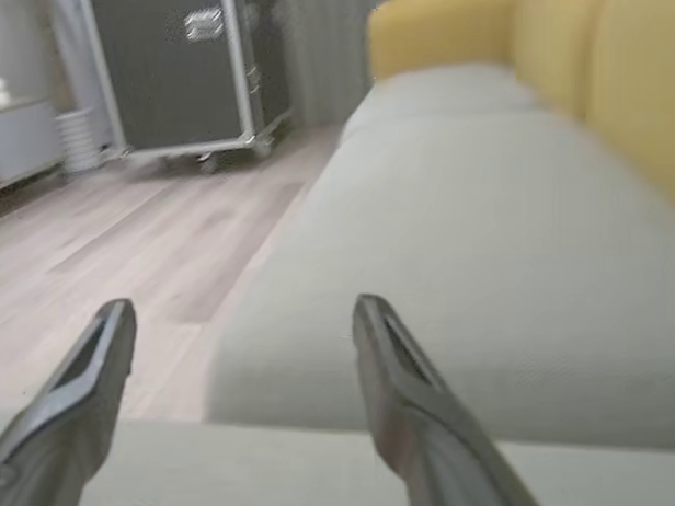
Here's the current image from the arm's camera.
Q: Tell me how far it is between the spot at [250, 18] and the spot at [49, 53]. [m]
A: 1.28 m
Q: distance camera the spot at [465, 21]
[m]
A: 2.45 m
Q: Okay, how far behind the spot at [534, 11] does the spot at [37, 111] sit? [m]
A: 0.62 m
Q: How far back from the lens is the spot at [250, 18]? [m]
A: 2.53 m
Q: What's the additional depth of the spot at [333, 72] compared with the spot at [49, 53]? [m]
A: 0.52 m
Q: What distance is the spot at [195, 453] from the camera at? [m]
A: 0.36 m
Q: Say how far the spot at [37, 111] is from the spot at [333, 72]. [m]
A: 1.75 m
